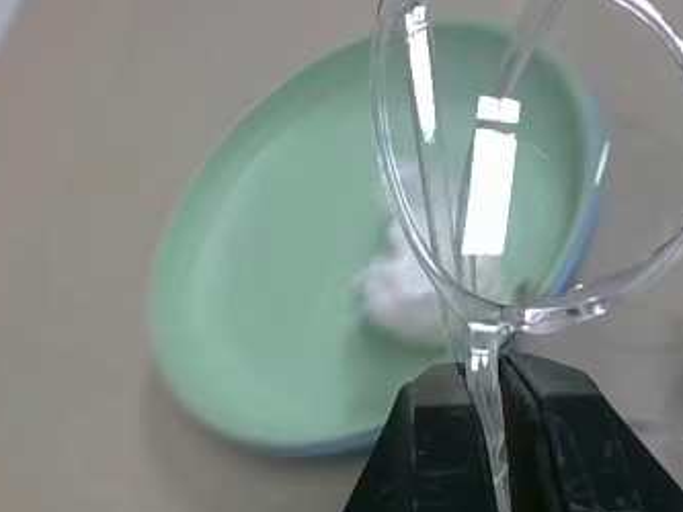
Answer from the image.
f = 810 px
What depth would a depth sensor at the camera report for the point at [655, 480]? A rough figure will do.
7 centimetres or so.
How far into the scene is the point at [208, 257], counting from the camera? A rough figure will do.
Its depth is about 35 centimetres.
What is the depth value of the point at [204, 308]? A rough figure will do.
The depth is 34 centimetres.
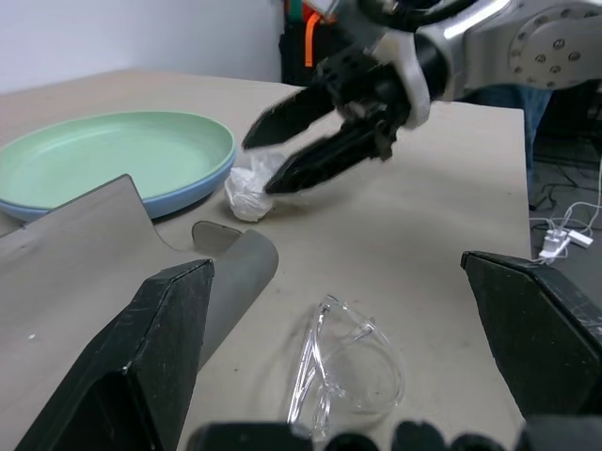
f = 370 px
What depth would a depth sensor at the camera report for the point at [201, 147]? A rough figure will do.
35 centimetres or so.
How far into the scene is the point at [209, 376], counting from the camera? A rough figure will do.
Its depth is about 16 centimetres.
What is the depth value of the point at [359, 140]? A rough figure will do.
The depth is 23 centimetres.
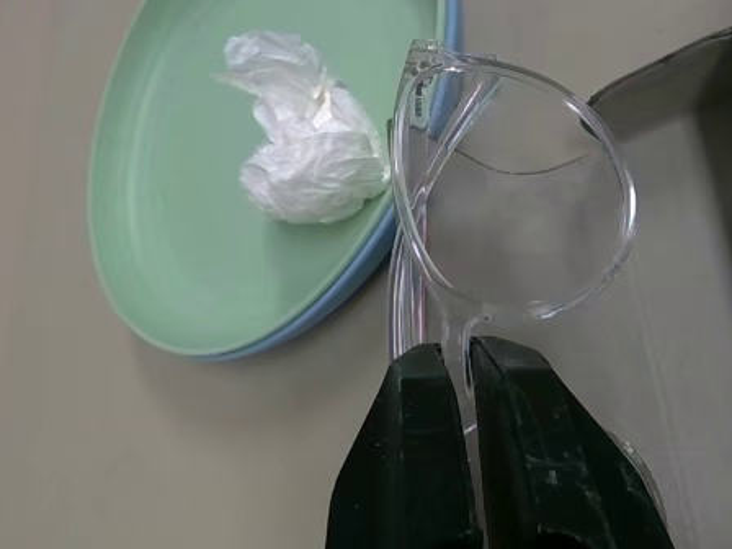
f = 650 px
What depth would a depth sensor at the camera report for the point at [288, 90]? A rough figure will do.
21 centimetres or so.
How far into the scene is the green plate @ [198, 190], counting from the camera? A rough figure will do.
Its depth is about 28 centimetres.
What is the depth value of the point at [672, 239]? A rough figure will do.
The depth is 15 centimetres.
